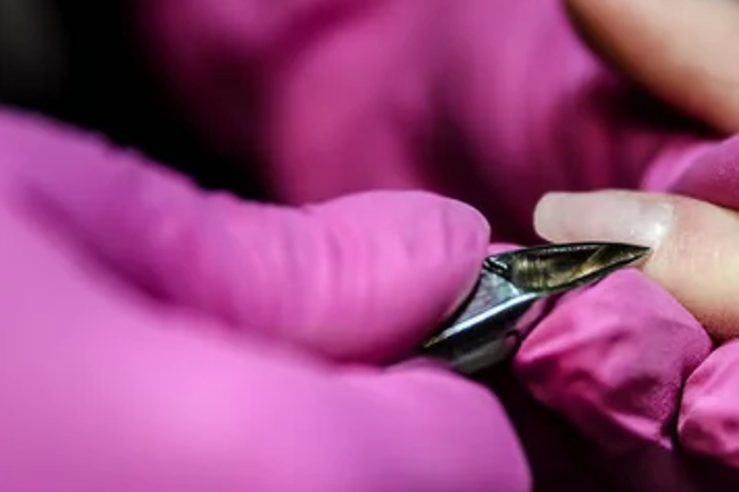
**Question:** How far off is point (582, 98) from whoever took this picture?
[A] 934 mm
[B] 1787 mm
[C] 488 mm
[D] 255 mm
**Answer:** D

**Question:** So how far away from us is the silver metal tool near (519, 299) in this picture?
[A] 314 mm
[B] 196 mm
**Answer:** B

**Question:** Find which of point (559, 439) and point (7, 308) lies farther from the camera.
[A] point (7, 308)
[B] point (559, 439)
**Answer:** B

